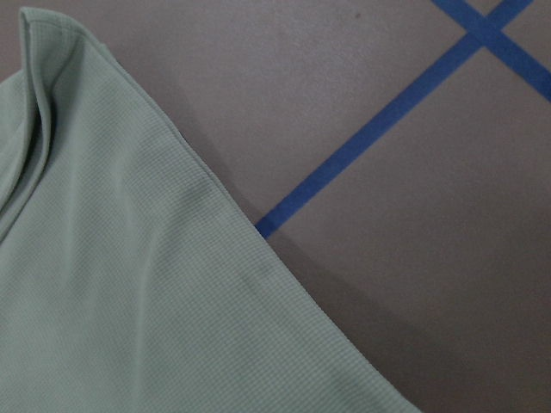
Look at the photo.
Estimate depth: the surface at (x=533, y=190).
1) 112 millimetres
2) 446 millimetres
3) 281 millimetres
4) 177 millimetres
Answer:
4) 177 millimetres
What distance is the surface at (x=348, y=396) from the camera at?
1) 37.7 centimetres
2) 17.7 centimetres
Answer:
2) 17.7 centimetres
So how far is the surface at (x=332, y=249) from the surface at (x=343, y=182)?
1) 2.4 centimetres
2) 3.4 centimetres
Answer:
2) 3.4 centimetres
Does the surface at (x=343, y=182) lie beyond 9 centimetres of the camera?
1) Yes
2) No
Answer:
1) Yes
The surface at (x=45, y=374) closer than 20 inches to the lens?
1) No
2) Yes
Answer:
2) Yes
